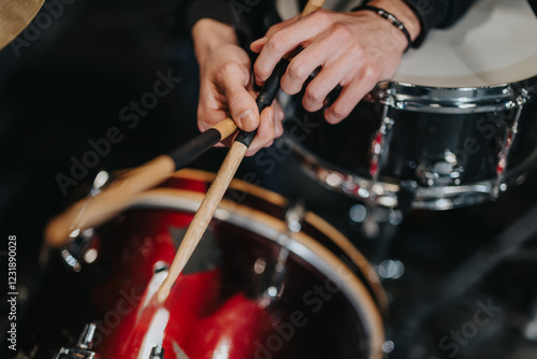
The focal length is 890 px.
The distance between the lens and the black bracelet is 1.099 meters.
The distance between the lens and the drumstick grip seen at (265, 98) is 1.013 meters.
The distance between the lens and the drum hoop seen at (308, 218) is 1.150 meters.
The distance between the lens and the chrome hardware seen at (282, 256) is 1.109 meters.
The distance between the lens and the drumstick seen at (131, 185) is 0.877 meters.
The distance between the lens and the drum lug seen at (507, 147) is 1.156 meters.
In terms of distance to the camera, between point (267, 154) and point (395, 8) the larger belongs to point (267, 154).
